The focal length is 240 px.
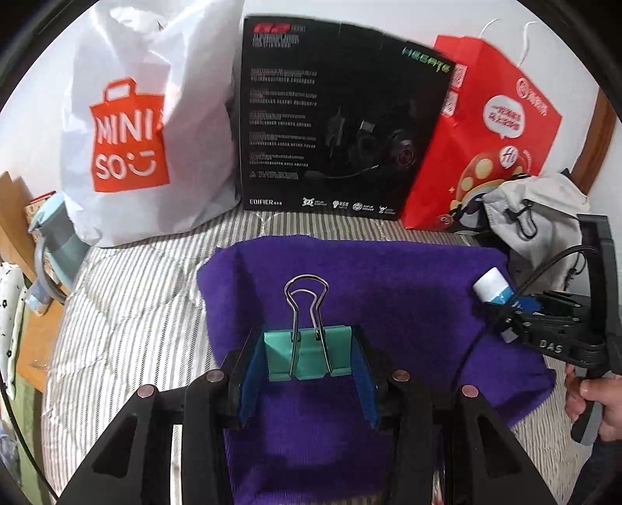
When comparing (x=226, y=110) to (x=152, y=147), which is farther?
(x=226, y=110)

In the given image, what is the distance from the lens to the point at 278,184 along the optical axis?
262mm

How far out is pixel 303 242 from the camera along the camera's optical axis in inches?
8.58

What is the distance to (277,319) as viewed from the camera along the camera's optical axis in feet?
0.66

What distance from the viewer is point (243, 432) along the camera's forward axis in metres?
0.12

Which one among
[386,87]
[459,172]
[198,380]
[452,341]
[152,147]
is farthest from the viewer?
[459,172]

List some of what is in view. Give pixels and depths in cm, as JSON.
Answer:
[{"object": "red paper bag", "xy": [486, 128], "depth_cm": 17.5}, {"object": "balm stick", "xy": [491, 286], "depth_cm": 18.9}, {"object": "teal binder clip", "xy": [307, 355], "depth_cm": 11.1}, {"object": "white Miniso bag", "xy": [148, 128], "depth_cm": 12.8}, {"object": "purple cloth", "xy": [407, 295], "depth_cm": 23.1}, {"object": "striped bedcover", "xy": [135, 295], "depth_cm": 20.2}]

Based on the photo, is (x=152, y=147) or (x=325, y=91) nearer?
(x=152, y=147)

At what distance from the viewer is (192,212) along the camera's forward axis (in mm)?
233

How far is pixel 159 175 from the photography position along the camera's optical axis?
6.51 inches

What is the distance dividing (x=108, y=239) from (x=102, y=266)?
0.04m

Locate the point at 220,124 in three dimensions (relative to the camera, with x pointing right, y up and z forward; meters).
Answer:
(-0.082, 0.135, 0.182)

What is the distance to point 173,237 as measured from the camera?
0.25 metres

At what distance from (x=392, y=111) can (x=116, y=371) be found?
368mm

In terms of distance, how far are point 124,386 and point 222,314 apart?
0.408ft

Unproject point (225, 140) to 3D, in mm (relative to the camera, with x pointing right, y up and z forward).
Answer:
(-82, 129, 203)

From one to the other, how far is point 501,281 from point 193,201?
0.33 m

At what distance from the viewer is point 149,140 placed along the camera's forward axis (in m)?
0.14
